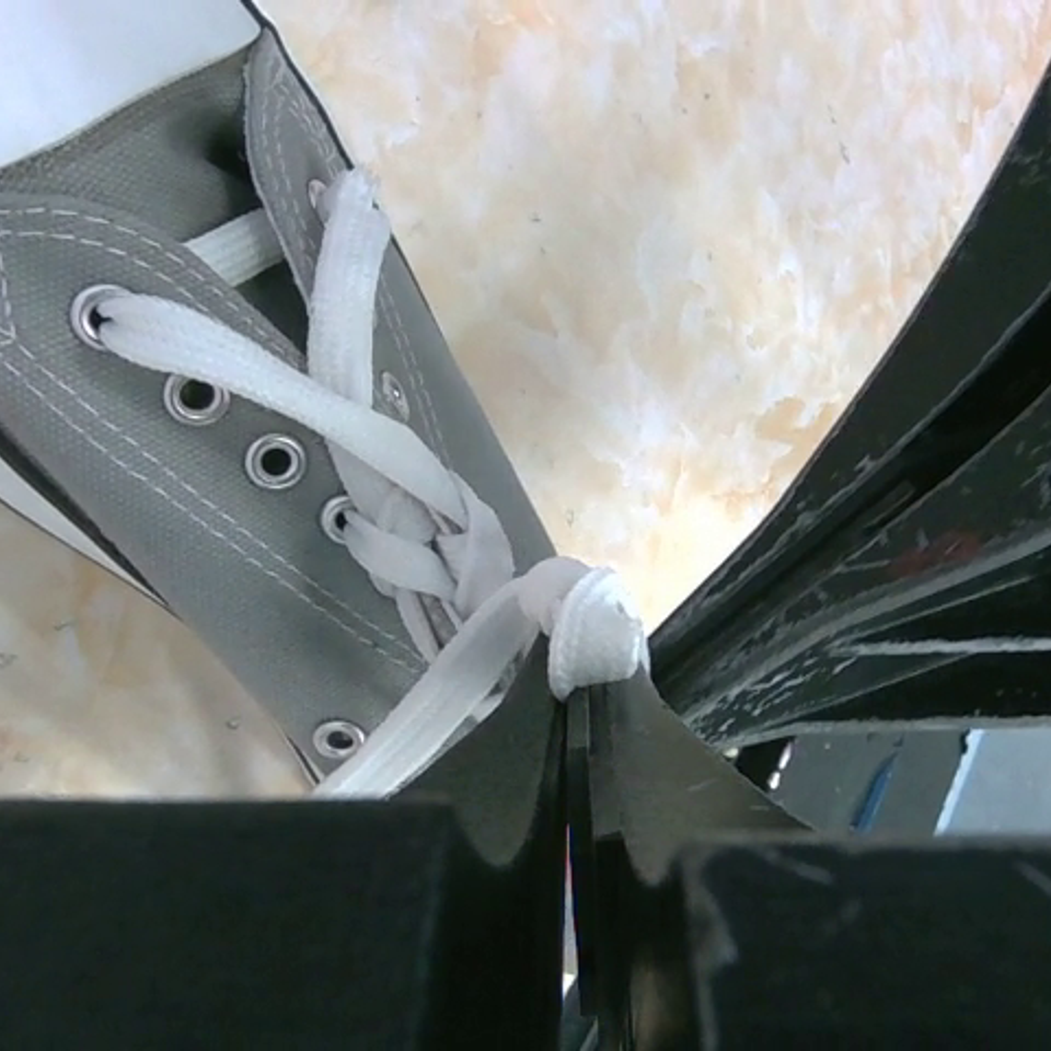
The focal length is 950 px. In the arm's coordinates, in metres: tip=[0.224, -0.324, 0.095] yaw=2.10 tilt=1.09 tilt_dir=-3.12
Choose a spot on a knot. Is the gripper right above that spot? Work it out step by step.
Knot: at (441, 548)
Where the gripper would land: (331, 616)
Error right in the picture ≈ -0.015 m, ignoring height (the point only appears right of the landing spot because of the viewpoint)
Error up in the picture ≈ 0.016 m
Picture right, in the arm's axes = (cos(yaw), sin(yaw)) = (cos(2.10), sin(2.10)) = (-0.505, 0.863)
Picture up, in the arm's axes = (-sin(yaw), cos(yaw)) = (-0.863, -0.505)
Move = error right × picture right + error up × picture up = -0.015 × (-0.505, 0.863) + 0.016 × (-0.863, -0.505) = (-0.006, -0.021) m
New position = tip + move = (0.224, -0.324) + (-0.006, -0.021) = (0.218, -0.345) m
Length of the move = √((-0.006)² + (-0.021)²) = 0.022 m
Lined up (within 0.02 m)? 0.022 ≥ 0.02, so no
